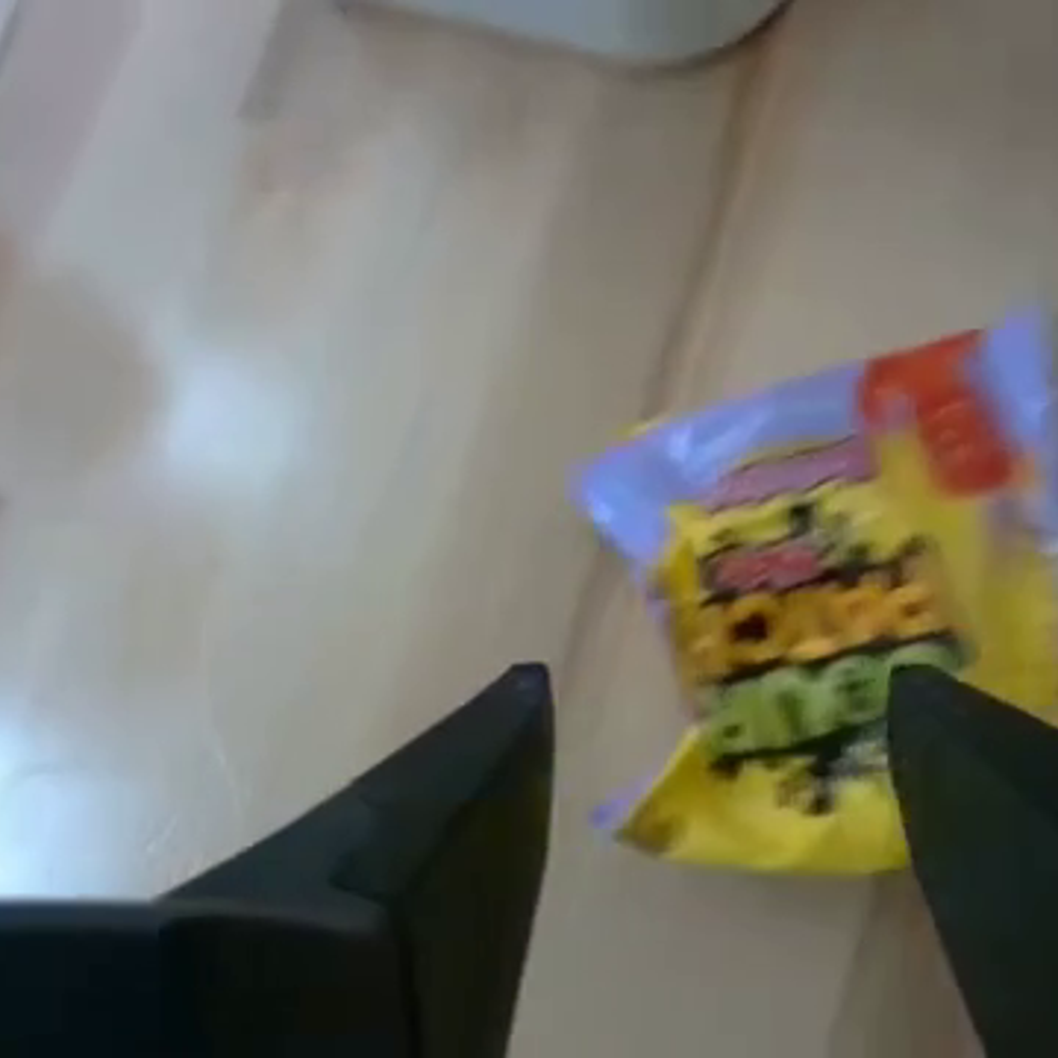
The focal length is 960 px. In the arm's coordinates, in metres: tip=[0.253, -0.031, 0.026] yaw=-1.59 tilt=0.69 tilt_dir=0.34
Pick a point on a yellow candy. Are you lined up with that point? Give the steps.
Yellow candy: at (847, 601)
Spot straight below the gripper: (756, 721)
Gap right in the image ~ 0.014 m
Gap up in the image ~ 0.015 m
Image right, in the arm's axes = (cos(yaw), sin(yaw)) = (cos(-1.59), sin(-1.59)) = (-0.019, -1.000)
Image up, in the arm's axes = (-sin(yaw), cos(yaw)) = (1.000, -0.019)
Move = gap right * image right + gap up * image up = 0.014 * (-0.019, -1.000) + 0.015 * (1.000, -0.019) = (0.015, -0.014) m
Target = tip + move = (0.253, -0.031) + (0.015, -0.014) = (0.268, -0.045) m
Length of the move = sqrt(0.015**2 + (-0.014)**2) = 0.021 m
Lined up (within 0.02 m)? 0.021 >= 0.02, so no
